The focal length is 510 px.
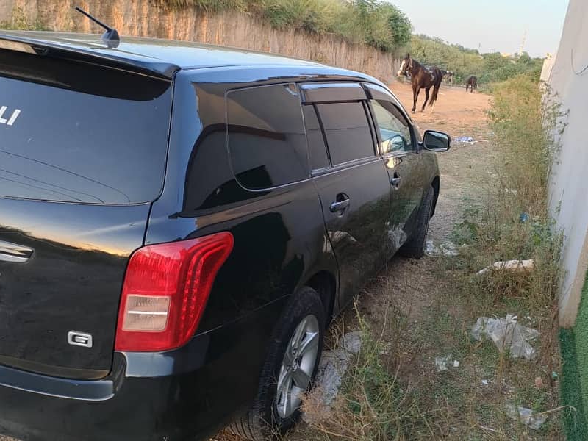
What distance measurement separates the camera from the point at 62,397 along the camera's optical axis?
1.89 metres

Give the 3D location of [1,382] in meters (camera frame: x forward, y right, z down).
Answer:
(1.95, -1.06, 0.59)

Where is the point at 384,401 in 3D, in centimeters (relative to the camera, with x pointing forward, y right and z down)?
(255, 45, 91)

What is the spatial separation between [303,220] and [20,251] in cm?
118

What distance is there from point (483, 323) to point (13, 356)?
270 cm

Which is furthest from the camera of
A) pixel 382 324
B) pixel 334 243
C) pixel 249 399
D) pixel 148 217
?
pixel 382 324

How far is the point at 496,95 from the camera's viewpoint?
15300 millimetres

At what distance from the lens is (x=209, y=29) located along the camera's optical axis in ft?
56.8

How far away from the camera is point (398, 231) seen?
4298 mm

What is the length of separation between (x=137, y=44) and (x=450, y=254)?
3.91 m

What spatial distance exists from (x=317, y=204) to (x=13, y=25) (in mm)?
12455

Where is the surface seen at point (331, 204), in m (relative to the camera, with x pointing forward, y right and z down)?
(2.82, 0.21, -0.09)

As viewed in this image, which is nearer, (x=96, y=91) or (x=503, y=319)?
(x=96, y=91)

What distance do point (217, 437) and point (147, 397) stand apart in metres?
1.02

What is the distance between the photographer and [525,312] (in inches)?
160

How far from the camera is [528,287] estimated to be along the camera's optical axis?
169 inches

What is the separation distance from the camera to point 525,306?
4.16 meters

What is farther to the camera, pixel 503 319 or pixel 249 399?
pixel 503 319

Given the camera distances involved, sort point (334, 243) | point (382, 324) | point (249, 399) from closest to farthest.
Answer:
point (249, 399), point (334, 243), point (382, 324)

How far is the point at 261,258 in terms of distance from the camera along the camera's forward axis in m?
2.15

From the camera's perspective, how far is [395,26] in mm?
35751

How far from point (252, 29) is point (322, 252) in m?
18.8

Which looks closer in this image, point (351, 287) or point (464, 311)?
point (351, 287)
